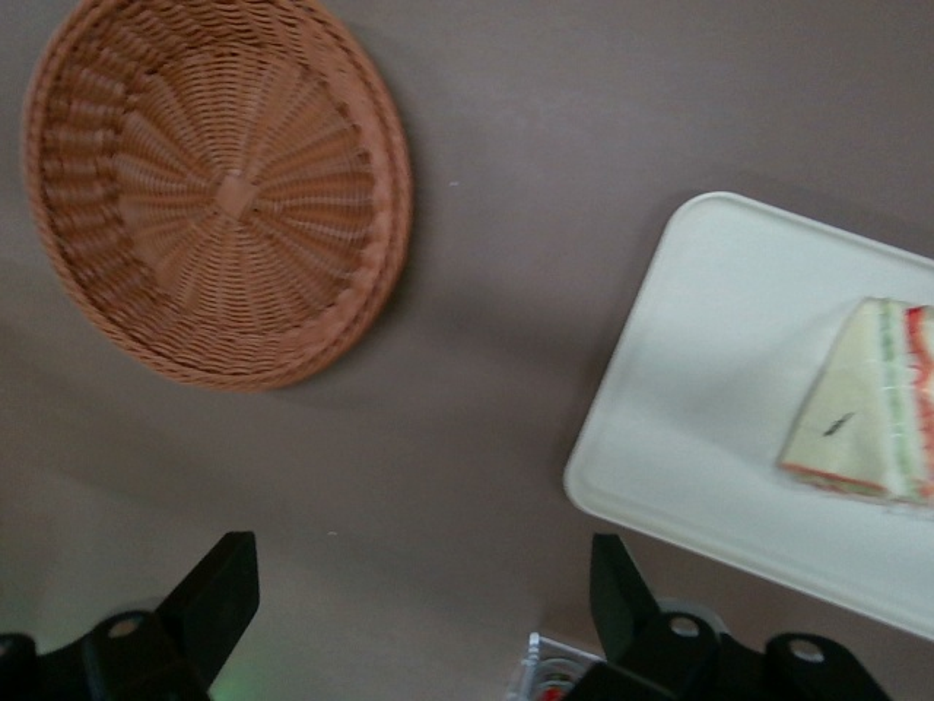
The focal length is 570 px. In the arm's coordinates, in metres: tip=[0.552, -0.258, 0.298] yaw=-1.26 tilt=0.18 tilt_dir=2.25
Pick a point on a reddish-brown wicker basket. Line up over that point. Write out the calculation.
Reddish-brown wicker basket: pixel (219, 178)
Going straight down, the gripper lands at: (514, 340)
Offset right in the image ≈ -0.230 m
Offset up in the image ≈ 0.125 m
Image right, in the arm's axes = (cos(yaw), sin(yaw)) = (cos(-1.26), sin(-1.26)) = (0.306, -0.952)
Image up, in the arm's axes = (-sin(yaw), cos(yaw)) = (0.952, 0.306)
Move = offset right * image right + offset up * image up = -0.230 * (0.306, -0.952) + 0.125 * (0.952, 0.306) = (0.049, 0.257) m
Target = tip + move = (0.552, -0.258) + (0.049, 0.257) = (0.601, -0.001) m
Length of the move = sqrt(0.049^2 + 0.257^2) = 0.262 m
Lined up before moving (within 0.02 m)? 0.262 >= 0.02, so no
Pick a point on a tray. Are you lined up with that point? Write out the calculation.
Tray: pixel (753, 285)
Going straight down, the gripper lands at: (514, 340)
Offset right in the image ≈ 0.171 m
Offset up in the image ≈ 0.046 m
Image right, in the arm's axes = (cos(yaw), sin(yaw)) = (cos(-1.26), sin(-1.26)) = (0.306, -0.952)
Image up, in the arm's axes = (-sin(yaw), cos(yaw)) = (0.952, 0.306)
Move = offset right * image right + offset up * image up = 0.171 * (0.306, -0.952) + 0.046 * (0.952, 0.306) = (0.096, -0.149) m
Target = tip + move = (0.552, -0.258) + (0.096, -0.149) = (0.648, -0.407) m
Length of the move = sqrt(0.096^2 + (-0.149)^2) = 0.177 m
Lined up (within 0.02 m)? 0.177 >= 0.02, so no
